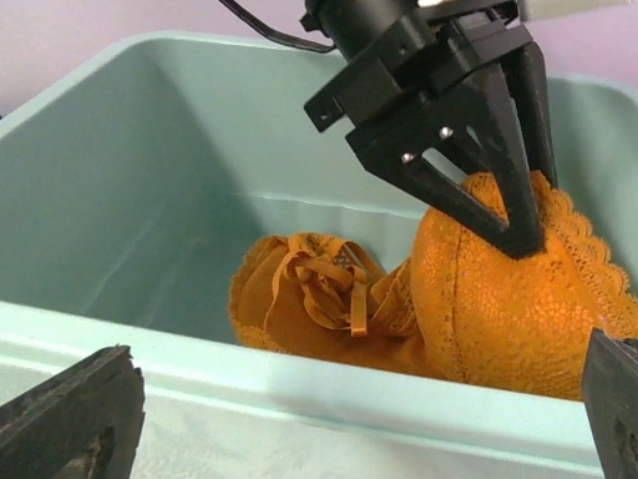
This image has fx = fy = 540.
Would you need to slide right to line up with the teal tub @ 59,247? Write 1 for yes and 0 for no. 0
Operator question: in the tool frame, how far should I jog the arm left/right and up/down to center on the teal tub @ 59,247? 0.150 m to the left, then 0.063 m down
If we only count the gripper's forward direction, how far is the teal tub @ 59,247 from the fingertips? 0.139 m
